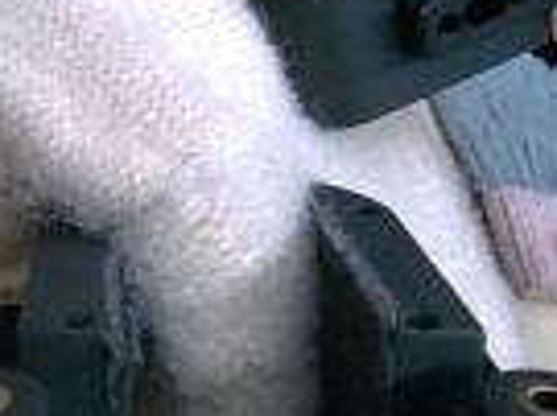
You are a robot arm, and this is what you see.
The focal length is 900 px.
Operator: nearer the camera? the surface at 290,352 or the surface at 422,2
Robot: The surface at 290,352
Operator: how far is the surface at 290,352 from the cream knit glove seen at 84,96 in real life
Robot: 1.3 inches
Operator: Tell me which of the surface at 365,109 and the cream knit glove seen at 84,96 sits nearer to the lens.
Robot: The cream knit glove seen at 84,96
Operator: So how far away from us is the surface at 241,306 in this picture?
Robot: 3.6 inches
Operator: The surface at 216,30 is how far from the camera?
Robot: 4.0 inches
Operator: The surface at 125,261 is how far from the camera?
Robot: 3.5 inches
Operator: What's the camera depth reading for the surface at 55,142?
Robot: 3.4 inches
